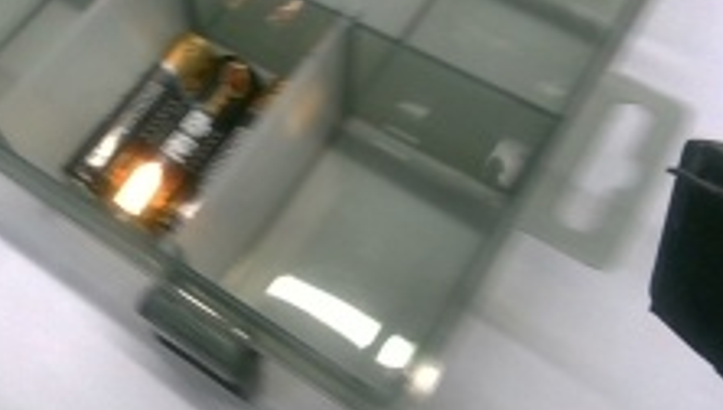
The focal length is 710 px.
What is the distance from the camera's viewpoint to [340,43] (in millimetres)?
151

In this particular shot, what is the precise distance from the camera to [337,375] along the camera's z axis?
0.118 metres

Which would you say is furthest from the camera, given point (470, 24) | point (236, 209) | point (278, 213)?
point (470, 24)

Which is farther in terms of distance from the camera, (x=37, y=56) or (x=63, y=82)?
(x=37, y=56)

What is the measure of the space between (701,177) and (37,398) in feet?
0.447

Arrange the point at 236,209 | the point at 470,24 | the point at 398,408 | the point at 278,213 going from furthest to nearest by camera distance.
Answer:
1. the point at 470,24
2. the point at 278,213
3. the point at 236,209
4. the point at 398,408

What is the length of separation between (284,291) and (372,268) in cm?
2.1

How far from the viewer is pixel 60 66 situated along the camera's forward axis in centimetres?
14.5

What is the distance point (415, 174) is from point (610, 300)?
0.170ft

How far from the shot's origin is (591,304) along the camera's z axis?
0.551ft

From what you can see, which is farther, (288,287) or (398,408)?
(288,287)

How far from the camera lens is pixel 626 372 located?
161 millimetres

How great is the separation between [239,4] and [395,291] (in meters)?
0.077

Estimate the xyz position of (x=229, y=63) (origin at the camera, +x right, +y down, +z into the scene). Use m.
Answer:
(-0.034, -0.037, 0.180)

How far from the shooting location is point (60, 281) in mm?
162

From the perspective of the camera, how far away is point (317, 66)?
14.6cm

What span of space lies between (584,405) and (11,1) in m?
0.176

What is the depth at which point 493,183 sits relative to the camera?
17.4 cm

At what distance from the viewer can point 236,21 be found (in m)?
0.173

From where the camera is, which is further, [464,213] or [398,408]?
[464,213]

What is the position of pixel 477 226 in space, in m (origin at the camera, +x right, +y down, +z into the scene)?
(0.026, 0.005, 0.174)

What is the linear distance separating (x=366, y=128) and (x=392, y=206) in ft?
0.073

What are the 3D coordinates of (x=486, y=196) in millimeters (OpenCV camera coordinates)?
(29, -2, 177)
